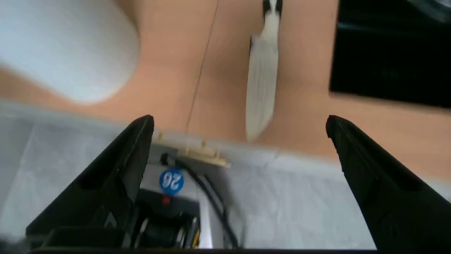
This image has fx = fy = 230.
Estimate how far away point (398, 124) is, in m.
0.338
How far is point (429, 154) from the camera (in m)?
0.328
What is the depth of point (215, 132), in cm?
35.3
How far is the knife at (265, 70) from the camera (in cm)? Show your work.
True size ~ 4.6 cm
Edge pixels: (249, 69), (277, 71)
Apparent size = sqrt((277 - 249)**2 + (71 - 69)**2) = 28 px
Distance = focal length * true size / apparent size = 230 * 4.6 / 28 = 37.8 cm
